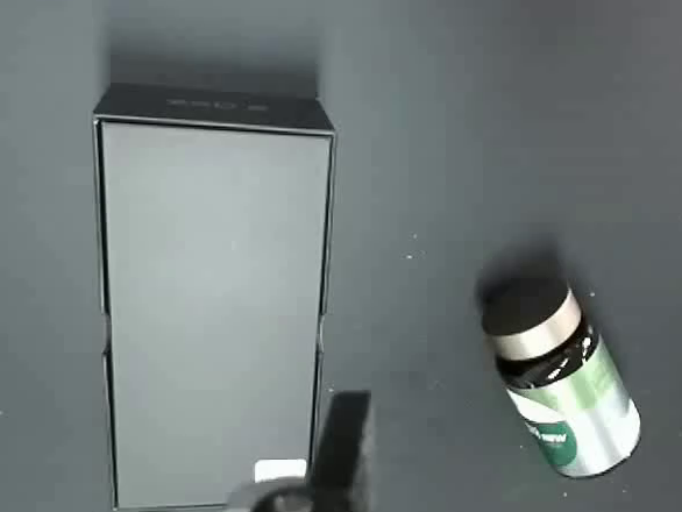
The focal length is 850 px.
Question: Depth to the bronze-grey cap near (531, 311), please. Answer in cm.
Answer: 48.9 cm

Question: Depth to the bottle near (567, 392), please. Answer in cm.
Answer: 49.4 cm

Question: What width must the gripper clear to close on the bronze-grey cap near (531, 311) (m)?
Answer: 0.053 m

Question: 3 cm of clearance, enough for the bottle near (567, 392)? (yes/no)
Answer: no

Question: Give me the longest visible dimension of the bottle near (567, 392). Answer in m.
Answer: 0.128 m

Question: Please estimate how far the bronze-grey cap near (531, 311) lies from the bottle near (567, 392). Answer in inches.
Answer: 2.0 in

